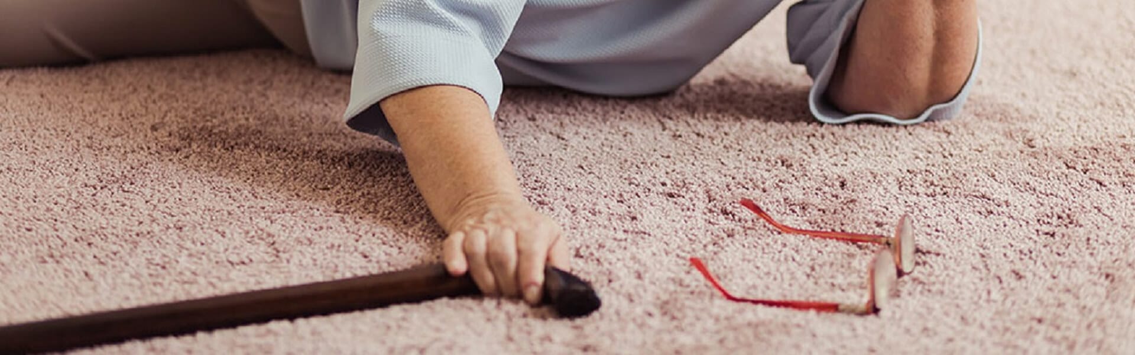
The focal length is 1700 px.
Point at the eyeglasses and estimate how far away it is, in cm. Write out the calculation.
Pixel: (874, 271)
Edges: (701, 273), (913, 262)
Size in pixels = √((913 − 701)² + (273 − 262)²) = 212 px
Physical size ≈ 15.4 cm
Distance = focal length × physical size / size in pixels = 1700 × 15.4 / 212 = 123.5 cm
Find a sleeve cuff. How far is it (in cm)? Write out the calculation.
Pixel: (413, 73)
Edges: (351, 90), (493, 58)
Size in pixels = √((493 − 351)² + (90 − 58)²) = 146 px
Physical size ≈ 11.9 cm
Distance = focal length × physical size / size in pixels = 1700 × 11.9 / 146 = 138.6 cm
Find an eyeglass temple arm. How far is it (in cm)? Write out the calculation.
Pixel: (767, 302)
Edges: (690, 263), (843, 310)
Size in pixels = √((843 − 690)² + (310 − 263)²) = 160 px
Physical size ≈ 11.4 cm
Distance = focal length × physical size / size in pixels = 1700 × 11.4 / 160 = 121.1 cm
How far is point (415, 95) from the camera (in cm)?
136.5
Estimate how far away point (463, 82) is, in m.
1.376
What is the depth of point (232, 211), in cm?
138.0
